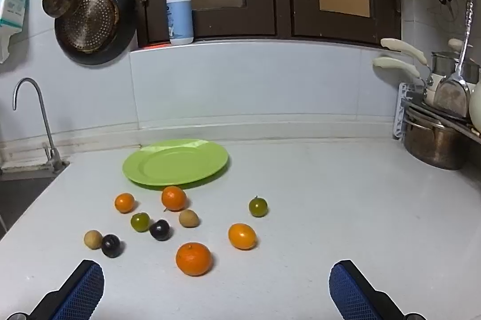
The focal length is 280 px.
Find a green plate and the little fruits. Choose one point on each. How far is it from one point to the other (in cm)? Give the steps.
Green plate: at (175, 162), depth: about 57.9 cm
Little fruits: at (193, 259), depth: about 29.6 cm
Offset across the image: about 13.9 cm
Depth offset = 57.9 - 29.6 = 28.3 cm
Distance = sqrt(offset across the image^2 + depth offset^2) = sqrt(13.9^2 + 28.3^2) = 31.5 cm
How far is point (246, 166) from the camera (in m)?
0.56
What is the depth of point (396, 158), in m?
0.56
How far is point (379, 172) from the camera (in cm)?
50.6
